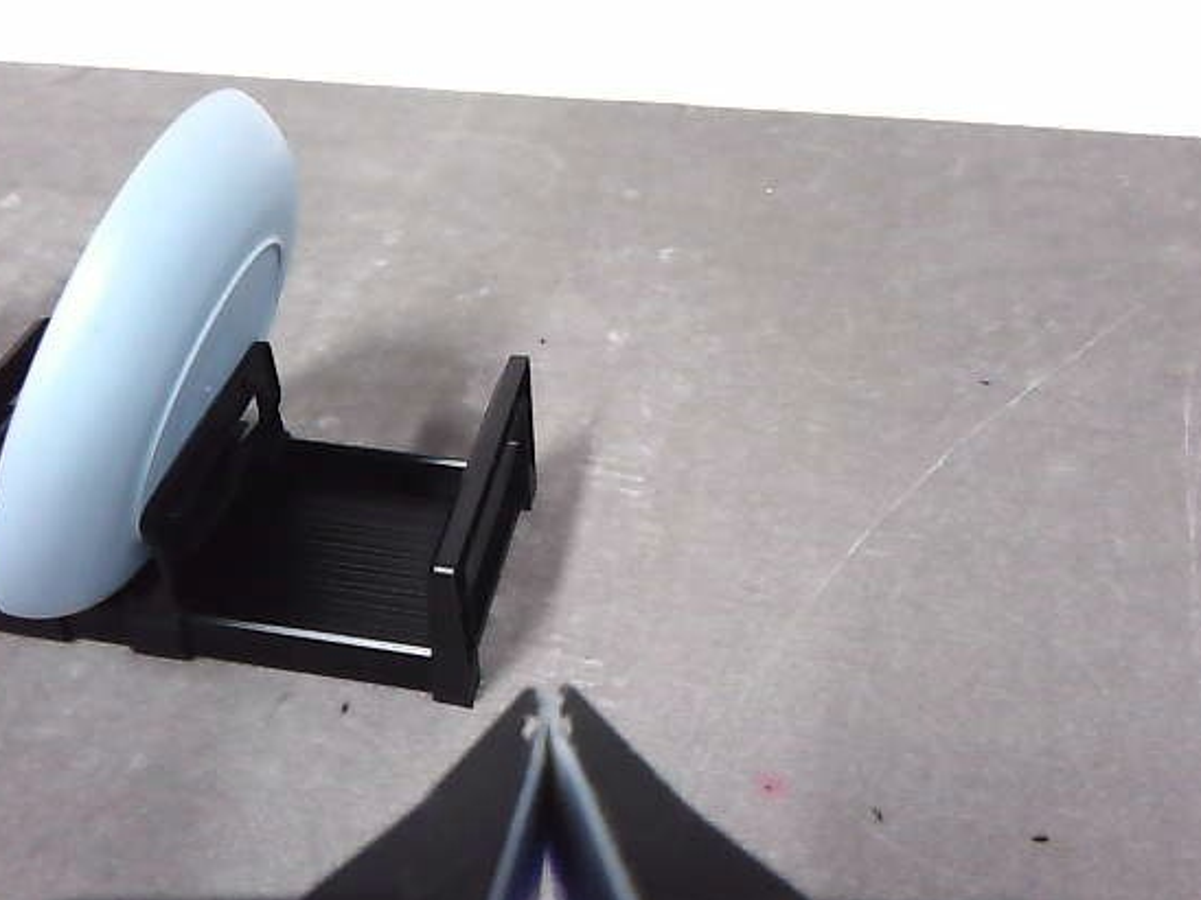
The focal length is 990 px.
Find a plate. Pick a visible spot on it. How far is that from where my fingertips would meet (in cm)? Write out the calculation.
Where the fingertips would meet: pixel (549, 713), depth ≈ 13.4 cm
Plate: pixel (174, 285), depth ≈ 28.0 cm
Ahead = object depth − fingertip depth = 28.0 − 13.4 = 14.6 cm
Right of the fingertips ≈ -10.6 cm
Down from the fingertips ≈ -9.3 cm
Distance = √(ahead² + right² + down²) = √(14.6² + (-10.6)² + (-9.3)²) = 20.3 cm
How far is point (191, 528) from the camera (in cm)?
39.0
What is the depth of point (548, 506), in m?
0.448
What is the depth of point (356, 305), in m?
0.558
